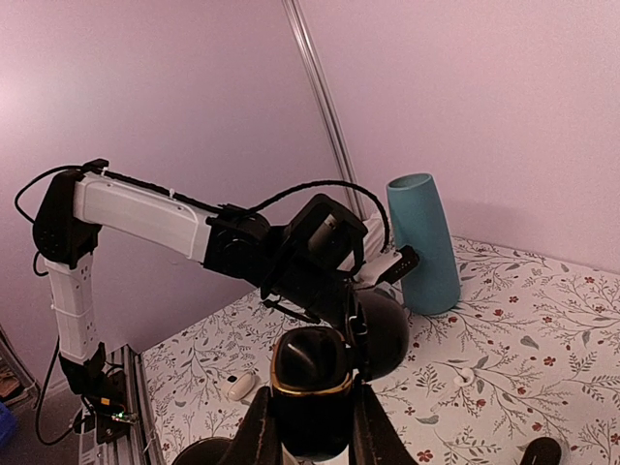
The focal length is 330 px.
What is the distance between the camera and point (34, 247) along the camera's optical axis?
556mm

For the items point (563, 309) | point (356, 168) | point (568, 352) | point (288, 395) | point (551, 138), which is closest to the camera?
point (288, 395)

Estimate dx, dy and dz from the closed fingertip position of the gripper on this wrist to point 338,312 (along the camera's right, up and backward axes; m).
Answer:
(0.030, -0.041, -0.278)

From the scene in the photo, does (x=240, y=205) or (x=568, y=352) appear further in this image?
(x=240, y=205)

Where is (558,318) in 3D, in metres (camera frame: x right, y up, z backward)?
(0.359, -0.127, -0.376)

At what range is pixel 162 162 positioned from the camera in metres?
0.688

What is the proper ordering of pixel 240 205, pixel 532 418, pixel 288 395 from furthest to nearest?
pixel 240 205 → pixel 532 418 → pixel 288 395

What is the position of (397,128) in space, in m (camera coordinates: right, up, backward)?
(0.196, 0.233, -0.710)

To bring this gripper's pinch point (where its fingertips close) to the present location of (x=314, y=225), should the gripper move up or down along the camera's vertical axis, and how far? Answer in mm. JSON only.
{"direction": "up", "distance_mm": 58}

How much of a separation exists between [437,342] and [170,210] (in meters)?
0.399

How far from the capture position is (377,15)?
1.936ft

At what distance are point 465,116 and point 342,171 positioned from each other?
0.434 metres

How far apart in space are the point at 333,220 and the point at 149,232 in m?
0.205

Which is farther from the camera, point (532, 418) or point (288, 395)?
point (532, 418)

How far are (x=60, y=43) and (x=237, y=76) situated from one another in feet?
1.471

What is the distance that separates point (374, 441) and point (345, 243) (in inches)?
11.31

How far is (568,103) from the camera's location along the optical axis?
0.369m

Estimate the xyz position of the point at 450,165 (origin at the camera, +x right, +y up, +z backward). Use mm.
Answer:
(287, 135, -632)

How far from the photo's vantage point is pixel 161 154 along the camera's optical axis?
26.87 inches

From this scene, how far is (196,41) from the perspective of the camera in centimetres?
67.1

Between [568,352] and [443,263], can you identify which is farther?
[443,263]

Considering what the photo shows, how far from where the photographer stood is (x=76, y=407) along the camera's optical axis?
50.1cm

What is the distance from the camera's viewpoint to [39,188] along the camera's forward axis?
21.57 inches

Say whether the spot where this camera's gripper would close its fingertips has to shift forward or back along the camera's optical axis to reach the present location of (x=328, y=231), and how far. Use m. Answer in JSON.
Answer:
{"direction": "forward", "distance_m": 0.249}

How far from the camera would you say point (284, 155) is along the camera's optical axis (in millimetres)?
841

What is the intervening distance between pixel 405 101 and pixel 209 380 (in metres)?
0.671

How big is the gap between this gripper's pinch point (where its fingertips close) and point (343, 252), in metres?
0.260
